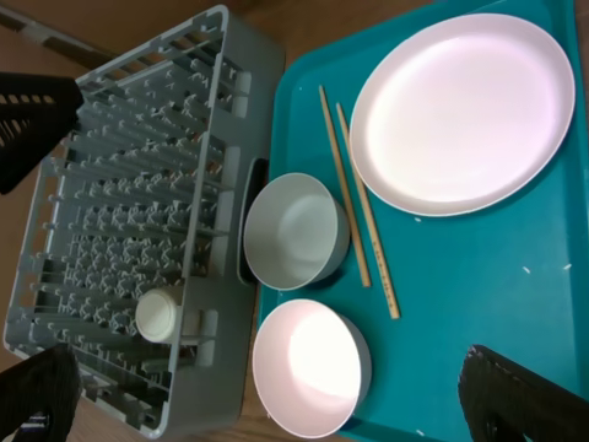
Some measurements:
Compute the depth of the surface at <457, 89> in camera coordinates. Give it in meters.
0.377 meters.
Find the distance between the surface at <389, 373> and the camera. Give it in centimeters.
36.5 centimeters.
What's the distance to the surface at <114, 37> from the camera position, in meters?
0.806 meters.
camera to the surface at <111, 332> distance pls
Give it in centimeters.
59.3 centimeters.
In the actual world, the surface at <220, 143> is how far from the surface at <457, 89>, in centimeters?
24.7 centimeters.
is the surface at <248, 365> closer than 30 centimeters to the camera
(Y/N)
N.
